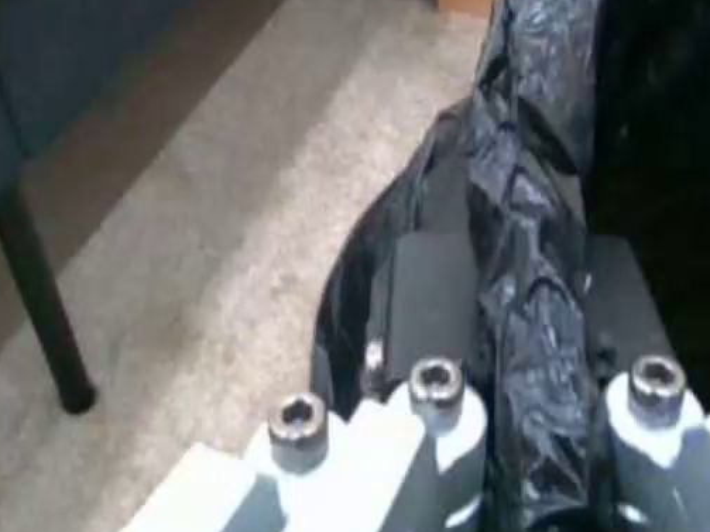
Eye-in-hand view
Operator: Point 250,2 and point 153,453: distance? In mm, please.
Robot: 613 mm
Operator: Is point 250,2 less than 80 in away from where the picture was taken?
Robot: yep
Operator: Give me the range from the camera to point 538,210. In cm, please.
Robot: 10.3 cm
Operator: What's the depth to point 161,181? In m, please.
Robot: 0.794 m
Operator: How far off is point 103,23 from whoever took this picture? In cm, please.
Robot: 53.3 cm
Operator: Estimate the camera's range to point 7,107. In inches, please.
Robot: 18.5 in
